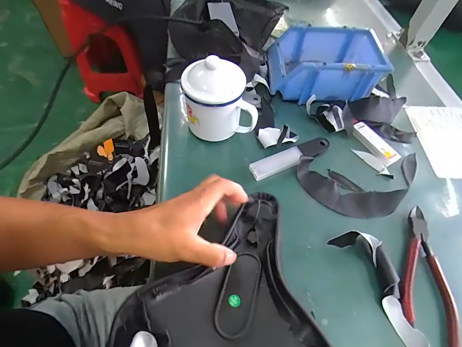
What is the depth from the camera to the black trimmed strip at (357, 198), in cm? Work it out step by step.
Edges: (296, 176), (416, 172)
Actual size across the view ≈ 16.3 cm
Size in the image = √((416 - 296)² + (176 - 172)²) = 120 px
Focal length ≈ 260 px
Distance = focal length × actual size / size in the image = 260 × 16.3 / 120 = 35.3 cm
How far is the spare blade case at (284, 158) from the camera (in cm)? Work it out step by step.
Edges: (251, 173), (328, 142)
Actual size across the view ≈ 12.1 cm
Size in the image = √((328 - 251)² + (173 - 142)²) = 83 px
Distance = focal length × actual size / size in the image = 260 × 12.1 / 83 = 37.9 cm
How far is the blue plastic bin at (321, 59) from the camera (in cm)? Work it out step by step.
Edges: (268, 74), (392, 66)
Actual size across the view ≈ 21.3 cm
Size in the image = √((392 - 268)² + (74 - 66)²) = 124 px
Distance = focal length × actual size / size in the image = 260 × 21.3 / 124 = 44.7 cm
